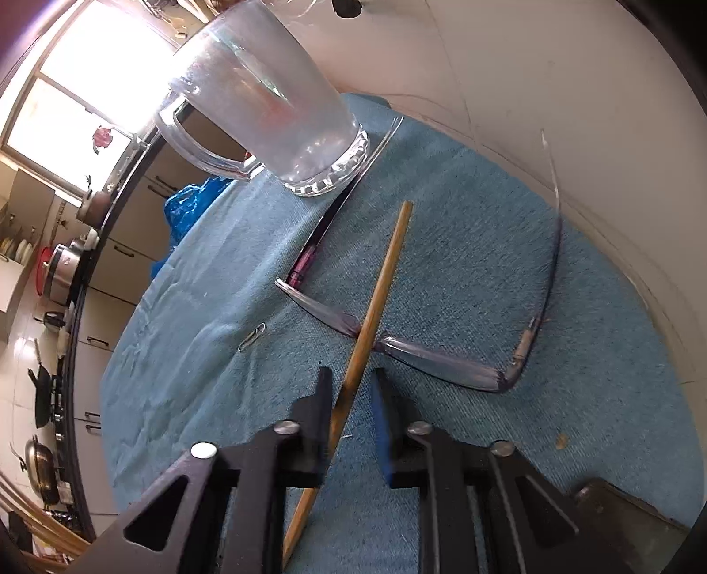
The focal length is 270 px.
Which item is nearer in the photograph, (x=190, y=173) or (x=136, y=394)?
(x=136, y=394)

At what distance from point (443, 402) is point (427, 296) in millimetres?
52

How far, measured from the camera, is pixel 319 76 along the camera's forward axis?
0.416ft

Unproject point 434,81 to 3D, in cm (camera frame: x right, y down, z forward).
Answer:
(11.6, -30.3, 26.1)

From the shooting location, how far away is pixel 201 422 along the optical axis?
0.589 ft

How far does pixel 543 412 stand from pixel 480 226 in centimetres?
9.6

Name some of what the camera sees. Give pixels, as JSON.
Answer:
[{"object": "clear mug", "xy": [274, 102]}]

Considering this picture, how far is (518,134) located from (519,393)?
290 mm

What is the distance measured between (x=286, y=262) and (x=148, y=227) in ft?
4.142

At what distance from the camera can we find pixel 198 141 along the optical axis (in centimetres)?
84.4

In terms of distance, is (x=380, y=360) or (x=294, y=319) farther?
(x=294, y=319)

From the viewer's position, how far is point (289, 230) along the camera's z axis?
195mm

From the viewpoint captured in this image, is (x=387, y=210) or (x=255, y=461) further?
(x=387, y=210)

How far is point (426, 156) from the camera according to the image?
155 millimetres

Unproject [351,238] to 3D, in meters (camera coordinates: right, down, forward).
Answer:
(0.002, -0.040, 0.161)

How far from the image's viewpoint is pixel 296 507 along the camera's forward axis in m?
0.124

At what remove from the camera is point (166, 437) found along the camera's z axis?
20.1 cm

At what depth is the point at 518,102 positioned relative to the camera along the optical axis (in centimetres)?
17.7
